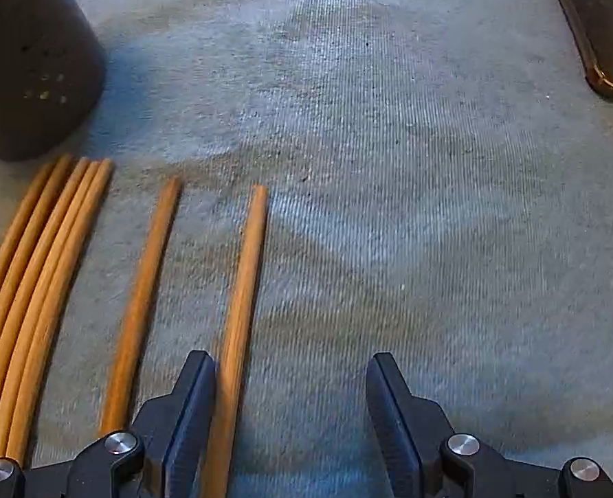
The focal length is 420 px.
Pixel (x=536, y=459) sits 11.3 centimeters from the camera.
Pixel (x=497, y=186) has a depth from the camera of 14.4 centimeters.
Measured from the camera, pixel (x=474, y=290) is 13.2 centimeters away.
